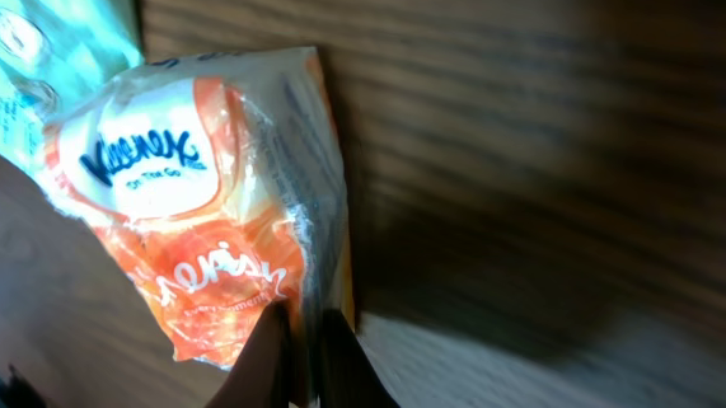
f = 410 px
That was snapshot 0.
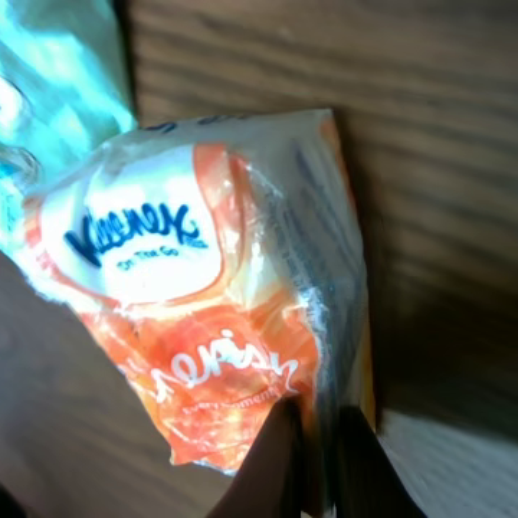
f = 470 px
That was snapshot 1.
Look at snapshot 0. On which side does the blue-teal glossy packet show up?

left

